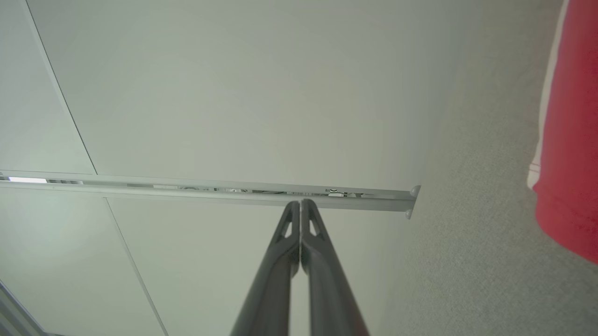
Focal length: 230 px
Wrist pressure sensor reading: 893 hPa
Determine the distance from the surface at (59, 163) to the surface at (177, 89).
Answer: 52.6 cm
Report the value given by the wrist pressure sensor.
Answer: The wrist pressure sensor reads 893 hPa.
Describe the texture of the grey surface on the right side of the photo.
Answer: It has a fine, speckled texture, a bit like carpet.
Hey, which is nearer the camera, the surface at (169, 36) or the surface at (59, 163)?
Answer: The surface at (169, 36)
Along the viewing direction, how far away is the point located at (467, 261)?
Answer: 23.7 cm
Kindly provide the distance between the point located at (467, 261) and the post located at (233, 196).
Answer: 63.5 cm
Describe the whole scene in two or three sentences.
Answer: Large pale panels fill much of the view, with a shiny metal strip running between them towards a grey speckled surface on the right. A red item with a white edge lies on that surface, partly cut off by the frame. Two dark gripper fingers reach up from the bottom.
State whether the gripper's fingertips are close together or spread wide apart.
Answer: Close together
